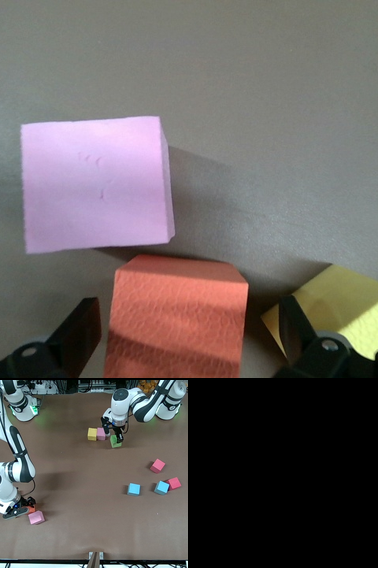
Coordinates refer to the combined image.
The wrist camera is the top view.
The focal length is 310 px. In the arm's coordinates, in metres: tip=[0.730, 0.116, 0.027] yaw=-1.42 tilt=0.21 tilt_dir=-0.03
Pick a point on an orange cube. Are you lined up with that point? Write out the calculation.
Orange cube: pixel (179, 315)
Where the gripper would land: (190, 301)
Offset right in the picture ≈ -0.005 m
Offset up in the picture ≈ 0.003 m
Picture right, in the arm's axes = (cos(yaw), sin(yaw)) = (cos(-1.42), sin(-1.42)) = (0.150, -0.989)
Picture up, in the arm's axes = (-sin(yaw), cos(yaw)) = (0.989, 0.150)
Move = offset right × picture right + offset up × picture up = -0.005 × (0.150, -0.989) + 0.003 × (0.989, 0.150) = (0.002, 0.005) m
Target = tip + move = (0.730, 0.116) + (0.002, 0.005) = (0.732, 0.121) m
Length of the move = √(0.002² + 0.005²) = 0.005 m
Lined up (within 0.02 m)? 0.005 < 0.02, so yes
